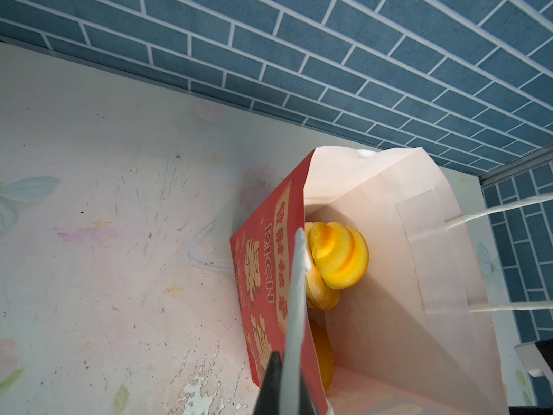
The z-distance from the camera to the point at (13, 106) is 356 mm.
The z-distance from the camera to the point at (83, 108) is 386 mm.
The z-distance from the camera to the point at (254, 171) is 450 mm.
